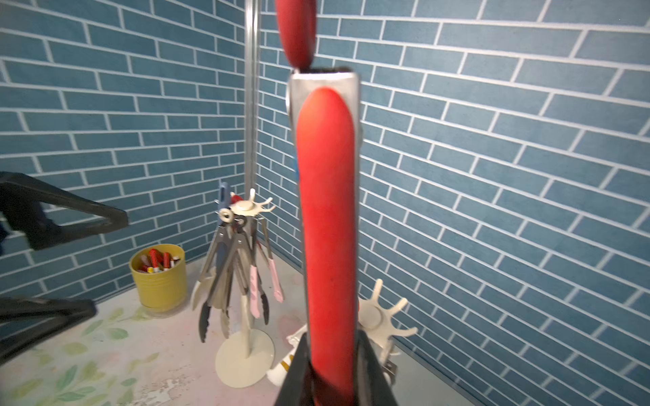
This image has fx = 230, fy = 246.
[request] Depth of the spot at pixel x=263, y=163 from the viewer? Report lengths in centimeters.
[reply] 89.2
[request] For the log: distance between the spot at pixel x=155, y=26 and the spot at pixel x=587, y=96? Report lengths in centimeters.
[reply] 88.6
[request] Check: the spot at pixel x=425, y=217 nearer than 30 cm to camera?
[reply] No.
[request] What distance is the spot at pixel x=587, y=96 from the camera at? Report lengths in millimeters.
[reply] 374
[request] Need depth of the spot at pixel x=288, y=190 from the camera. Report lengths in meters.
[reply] 0.851
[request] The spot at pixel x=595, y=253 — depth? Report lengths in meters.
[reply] 0.407
